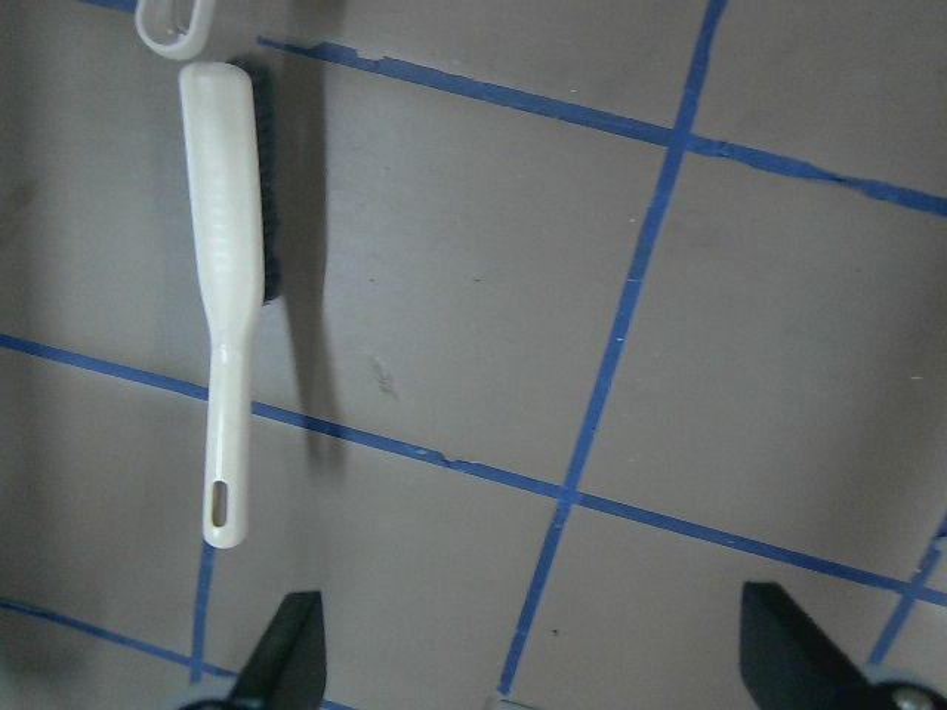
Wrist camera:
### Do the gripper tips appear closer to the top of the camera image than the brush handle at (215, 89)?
no

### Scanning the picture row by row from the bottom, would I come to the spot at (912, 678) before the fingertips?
yes

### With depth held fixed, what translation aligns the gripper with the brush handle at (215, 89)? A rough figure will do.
6 inches left, then 7 inches up

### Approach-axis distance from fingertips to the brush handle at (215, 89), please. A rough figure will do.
9 inches

